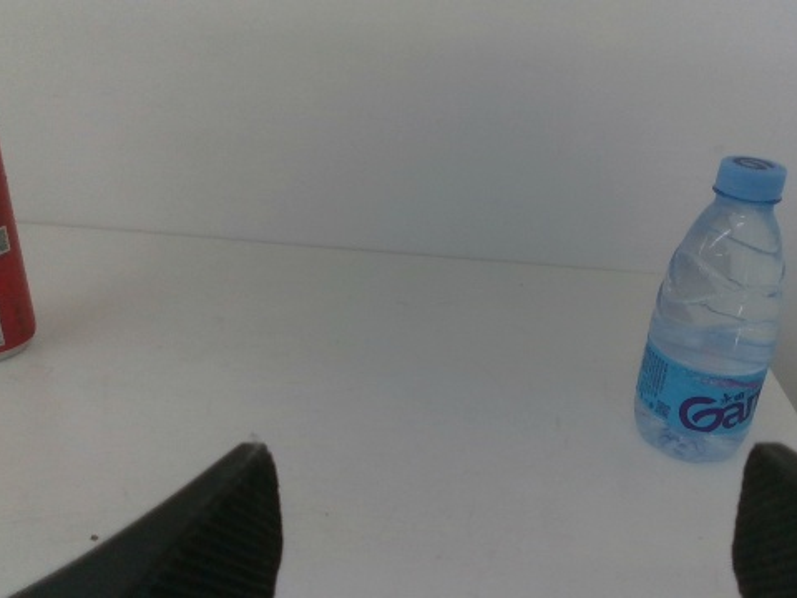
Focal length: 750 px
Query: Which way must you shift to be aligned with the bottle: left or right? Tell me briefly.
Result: That's right.
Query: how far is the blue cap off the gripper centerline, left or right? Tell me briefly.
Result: From here, 122 millimetres right.
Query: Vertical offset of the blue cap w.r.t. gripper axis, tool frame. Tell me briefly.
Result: Go 8 millimetres up.
